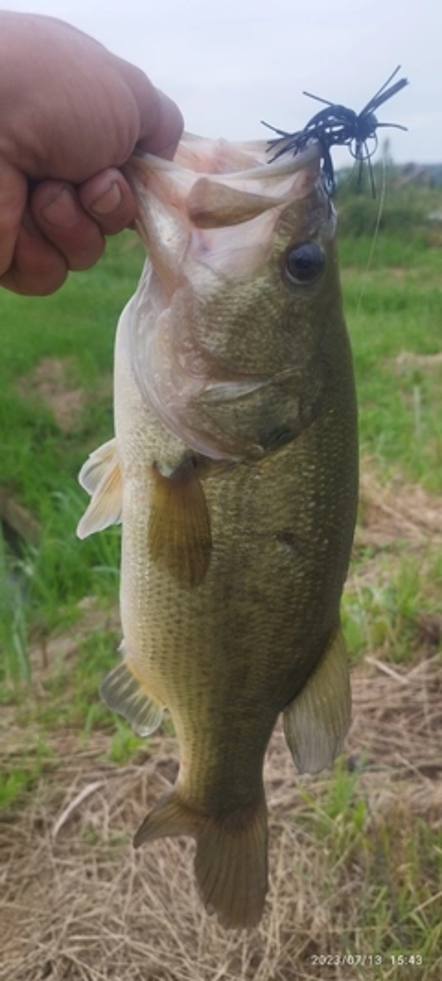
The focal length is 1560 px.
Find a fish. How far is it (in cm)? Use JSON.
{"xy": [232, 494], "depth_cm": 69.8}
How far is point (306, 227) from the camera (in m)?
0.681
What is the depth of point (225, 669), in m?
0.743
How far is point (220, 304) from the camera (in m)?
0.692
